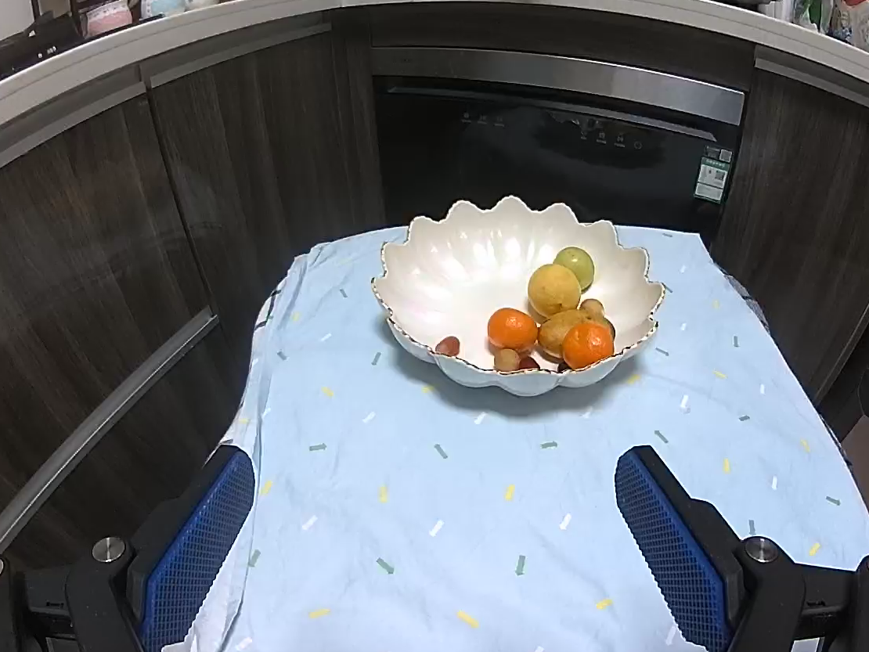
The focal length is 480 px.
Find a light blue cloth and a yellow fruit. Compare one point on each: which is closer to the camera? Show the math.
Light blue cloth: pixel (433, 606), depth ≈ 27.6 cm
Yellow fruit: pixel (555, 292), depth ≈ 45.4 cm
Compare the depths: 27.6 < 45.4
Closer: light blue cloth
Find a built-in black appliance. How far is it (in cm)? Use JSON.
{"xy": [625, 144], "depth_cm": 62.8}
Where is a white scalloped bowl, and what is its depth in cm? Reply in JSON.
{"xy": [459, 268], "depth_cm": 54.3}
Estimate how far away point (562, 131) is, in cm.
66.1
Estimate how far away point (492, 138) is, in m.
0.72
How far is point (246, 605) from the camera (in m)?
0.27
